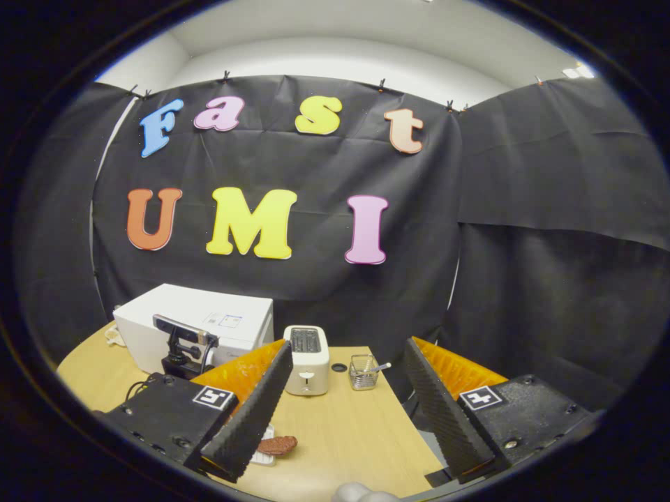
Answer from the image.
- Can you tell how much farther the camera is from point (444, 341) than from the toaster at (306, 359), in cm?
- That's about 45.2 centimeters.
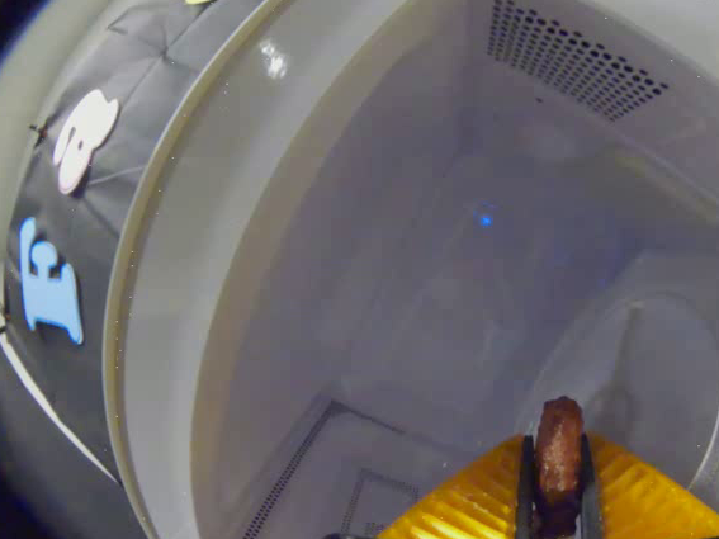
- Can you tell how much farther the camera is from point (525, 459) than from point (652, 524), in cm?
- That's about 5.1 centimeters.
